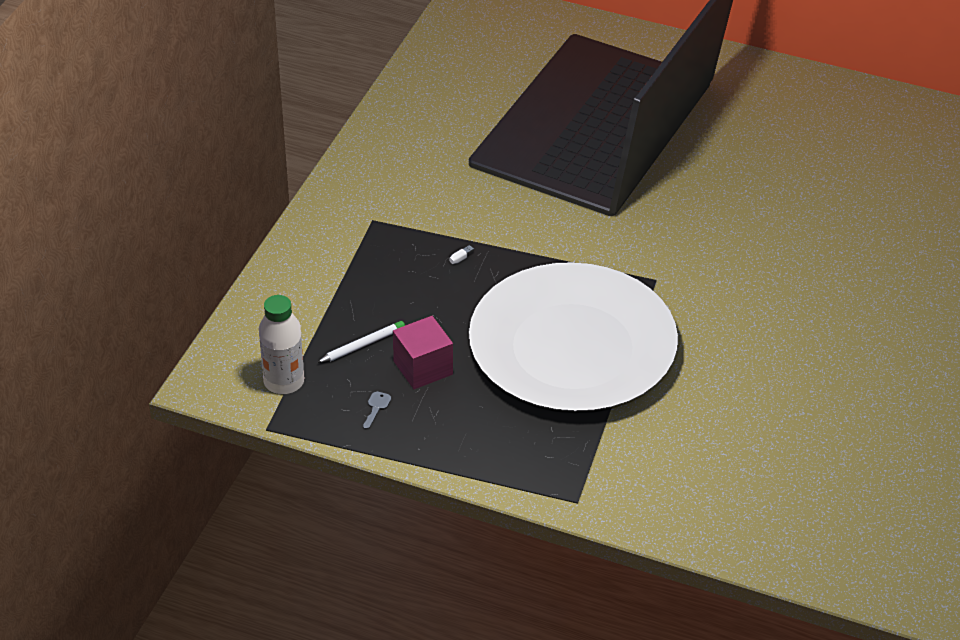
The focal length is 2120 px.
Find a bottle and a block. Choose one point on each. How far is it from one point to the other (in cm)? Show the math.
Bottle: at (281, 346), depth ≈ 234.0 cm
Block: at (423, 352), depth ≈ 237.1 cm
Gap across the image ≈ 15.6 cm
Depth gap = 237.1 - 234.0 = 3.1 cm
Straight-line distance = √(gap across the image² + depth gap²) = √(15.6² + 3.1²) = 15.9 cm
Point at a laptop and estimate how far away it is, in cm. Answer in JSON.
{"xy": [593, 111], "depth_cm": 274.1}
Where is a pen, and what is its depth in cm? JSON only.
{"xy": [361, 342], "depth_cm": 243.9}
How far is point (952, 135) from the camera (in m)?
2.730
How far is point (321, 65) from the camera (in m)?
4.356
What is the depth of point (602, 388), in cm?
239.3
